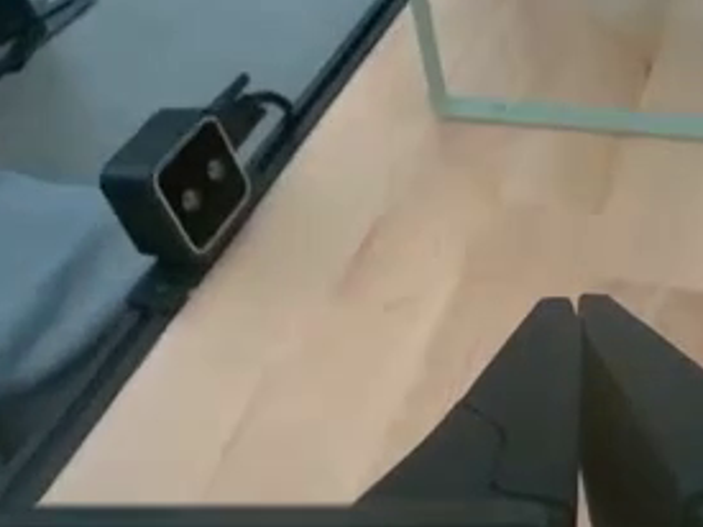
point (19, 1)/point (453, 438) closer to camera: Point (453, 438).
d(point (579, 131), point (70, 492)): 24.3 centimetres.
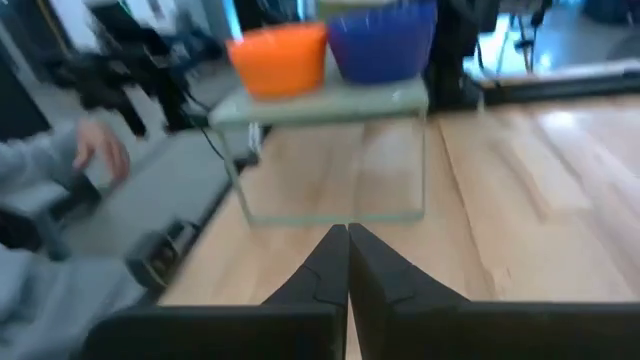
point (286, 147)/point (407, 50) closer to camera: Point (407, 50).
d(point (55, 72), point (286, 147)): 40.6 centimetres.
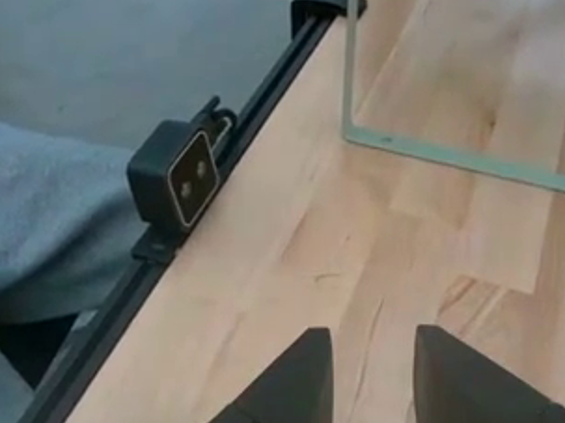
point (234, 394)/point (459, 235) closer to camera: Point (234, 394).
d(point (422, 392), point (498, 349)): 22.8 centimetres.
